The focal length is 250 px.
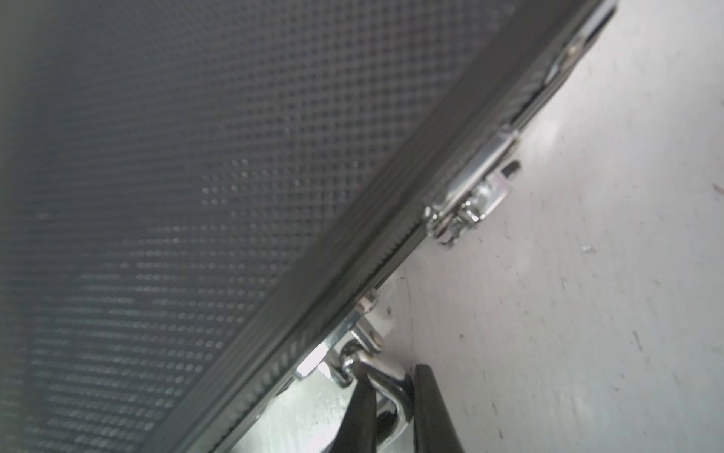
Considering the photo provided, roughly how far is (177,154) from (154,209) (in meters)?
0.018

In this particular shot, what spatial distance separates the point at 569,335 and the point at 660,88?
84 mm

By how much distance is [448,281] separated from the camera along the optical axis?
3.81 inches

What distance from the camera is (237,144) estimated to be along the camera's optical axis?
2.86 inches

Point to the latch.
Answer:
[470,196]

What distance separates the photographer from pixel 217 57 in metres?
0.079

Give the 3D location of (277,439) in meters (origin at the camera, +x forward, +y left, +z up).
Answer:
(0.104, 0.038, -0.079)

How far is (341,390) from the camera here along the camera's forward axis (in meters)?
0.099

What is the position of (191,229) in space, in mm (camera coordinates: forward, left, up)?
(73, 51, 1)

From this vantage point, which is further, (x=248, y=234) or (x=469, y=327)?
(x=469, y=327)

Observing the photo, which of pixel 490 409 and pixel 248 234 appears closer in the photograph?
pixel 248 234

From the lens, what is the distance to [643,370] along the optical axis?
82mm

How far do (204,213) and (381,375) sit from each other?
0.222 ft

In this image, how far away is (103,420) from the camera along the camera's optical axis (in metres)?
0.078

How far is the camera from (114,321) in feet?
0.260

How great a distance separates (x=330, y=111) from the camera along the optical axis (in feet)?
0.208

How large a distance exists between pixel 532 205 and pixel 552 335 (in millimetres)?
43

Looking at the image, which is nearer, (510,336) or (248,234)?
(248,234)
